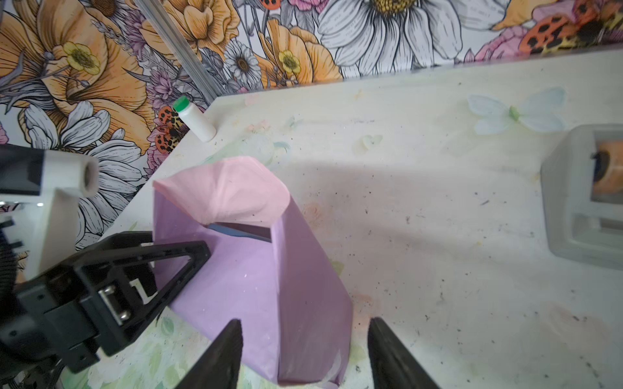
(1) From where this photo was taken, how far away is the gift box at (227, 279)?
A. 170mm
B. 112mm
Solution: A
(2) I need to center on the gift box at (227, 279). Shift left or right?
A. left
B. right
Solution: A
